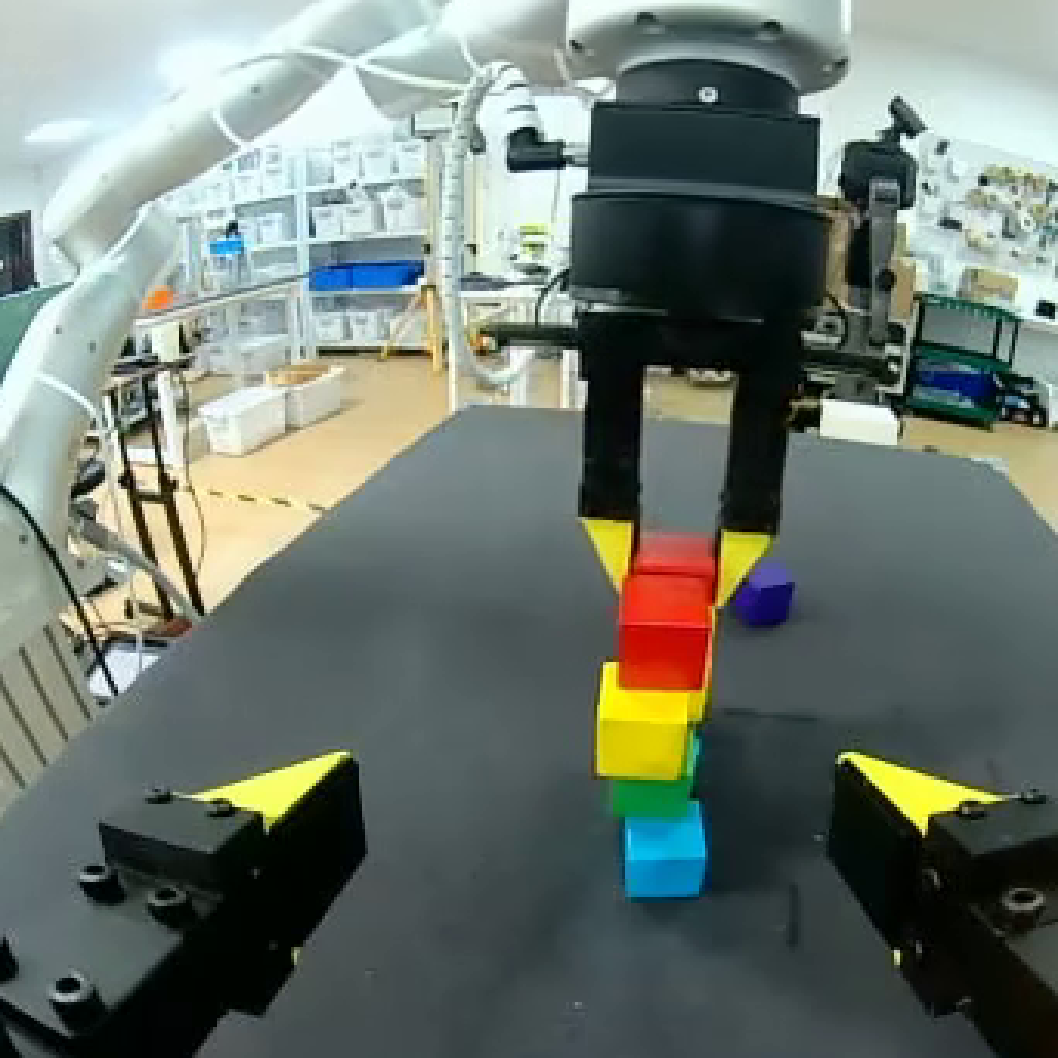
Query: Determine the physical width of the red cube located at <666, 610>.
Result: Close to 0.029 meters.
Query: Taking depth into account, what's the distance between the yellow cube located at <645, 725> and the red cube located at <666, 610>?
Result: Just about 0.039 meters.
